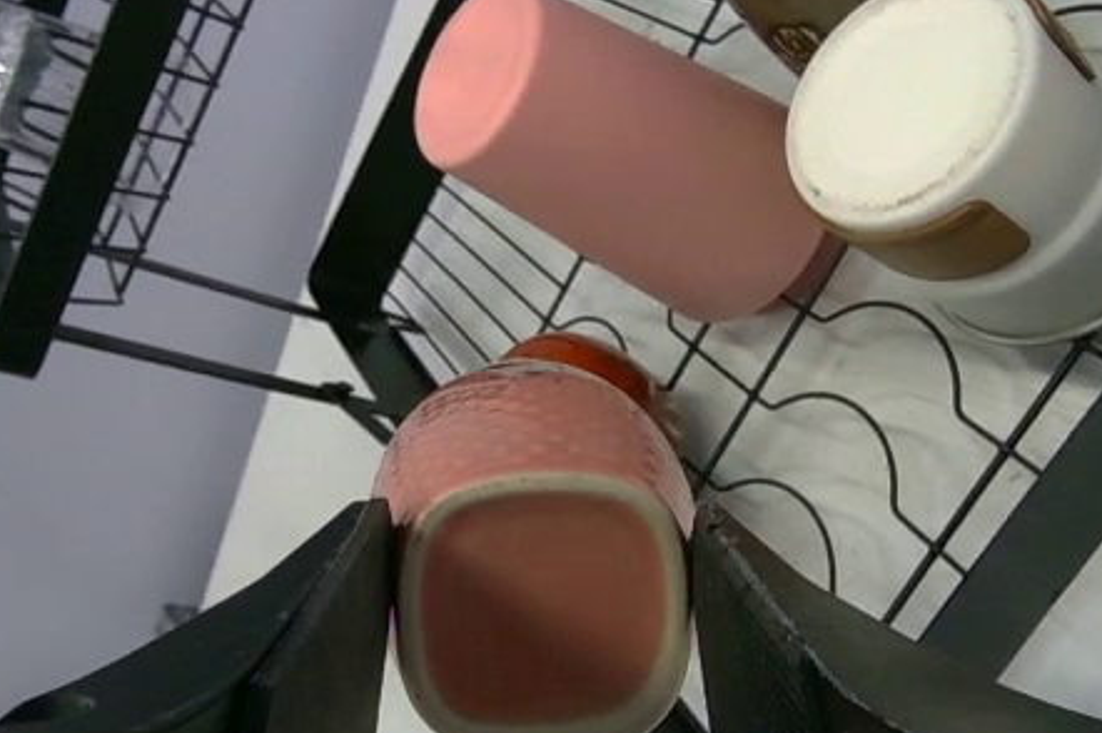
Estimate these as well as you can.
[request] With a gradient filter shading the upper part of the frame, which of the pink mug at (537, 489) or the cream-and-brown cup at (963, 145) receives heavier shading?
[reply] the cream-and-brown cup
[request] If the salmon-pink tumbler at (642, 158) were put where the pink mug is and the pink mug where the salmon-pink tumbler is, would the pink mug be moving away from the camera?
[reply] yes
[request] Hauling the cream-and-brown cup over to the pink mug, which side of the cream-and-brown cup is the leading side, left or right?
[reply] left
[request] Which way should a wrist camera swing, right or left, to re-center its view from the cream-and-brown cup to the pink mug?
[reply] left
